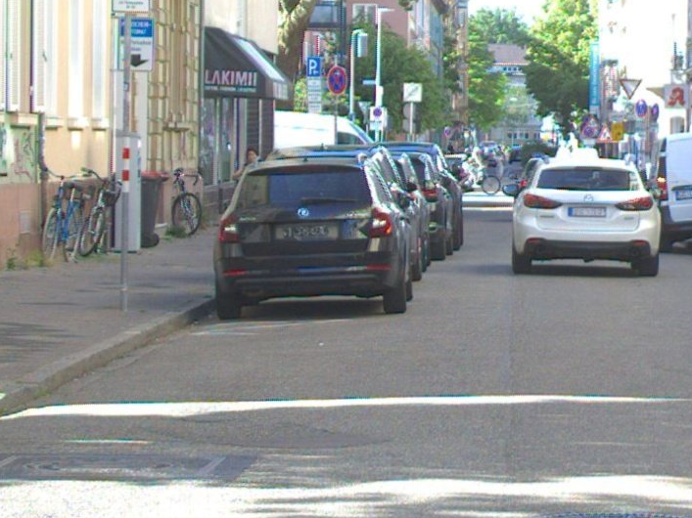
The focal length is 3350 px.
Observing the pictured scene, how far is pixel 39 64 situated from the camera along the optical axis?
38775 millimetres

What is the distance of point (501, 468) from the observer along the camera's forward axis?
1530 cm

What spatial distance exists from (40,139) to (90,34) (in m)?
4.19

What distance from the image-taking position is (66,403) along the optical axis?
2010 centimetres

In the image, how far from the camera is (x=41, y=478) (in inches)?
572

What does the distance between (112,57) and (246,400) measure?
1013 inches

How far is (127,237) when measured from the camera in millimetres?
43648

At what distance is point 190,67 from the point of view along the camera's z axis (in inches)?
2095

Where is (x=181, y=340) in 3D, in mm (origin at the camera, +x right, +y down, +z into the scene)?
(-1290, 639, 26591)

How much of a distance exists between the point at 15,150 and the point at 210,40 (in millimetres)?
18968

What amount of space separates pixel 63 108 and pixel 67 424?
74.2 feet

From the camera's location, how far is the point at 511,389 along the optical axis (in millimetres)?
20426

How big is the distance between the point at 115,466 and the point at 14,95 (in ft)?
73.2

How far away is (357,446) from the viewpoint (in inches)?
652

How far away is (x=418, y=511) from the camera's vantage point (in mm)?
13506

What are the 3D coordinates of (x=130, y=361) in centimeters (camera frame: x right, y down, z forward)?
(-153, 72, 2397)

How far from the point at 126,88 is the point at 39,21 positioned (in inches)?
340

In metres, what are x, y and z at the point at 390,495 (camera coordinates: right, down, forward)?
(0.18, 0.97, 13.91)
